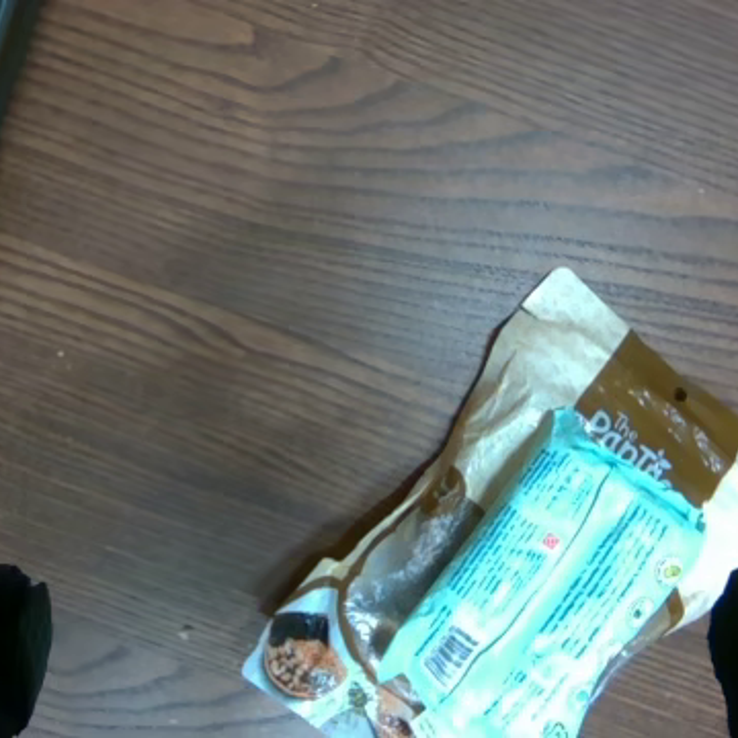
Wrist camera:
Q: Swiping the teal packet @ (570, 564) away from the gripper: right or left, from the camera's view?
A: Right
Q: To get the teal packet @ (570, 564) farther from the gripper, should someone slide it left or right in the camera image?
A: Right
